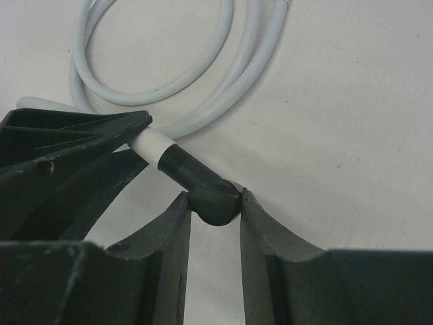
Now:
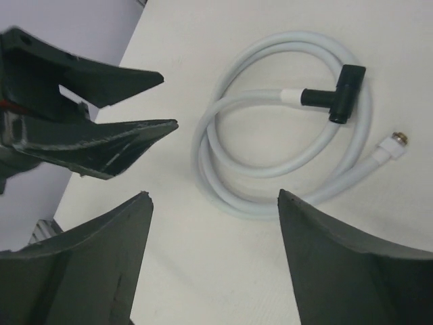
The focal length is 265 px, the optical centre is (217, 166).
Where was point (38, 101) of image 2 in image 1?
out of view
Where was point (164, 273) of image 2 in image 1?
hidden
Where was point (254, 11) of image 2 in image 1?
out of view
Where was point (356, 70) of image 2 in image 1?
out of view
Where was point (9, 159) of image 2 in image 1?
moved
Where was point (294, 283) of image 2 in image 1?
on the gripper
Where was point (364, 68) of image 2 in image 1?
out of view
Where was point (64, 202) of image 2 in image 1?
out of view
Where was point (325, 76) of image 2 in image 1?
out of view
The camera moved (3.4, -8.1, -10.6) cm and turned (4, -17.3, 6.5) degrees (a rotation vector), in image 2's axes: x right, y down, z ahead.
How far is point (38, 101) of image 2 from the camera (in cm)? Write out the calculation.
In image 1: out of view, so can't triangulate
Estimated depth ≈ 19.9 cm
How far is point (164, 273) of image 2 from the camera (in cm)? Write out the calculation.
In image 1: hidden, so can't triangulate
Estimated depth ≈ 42.4 cm
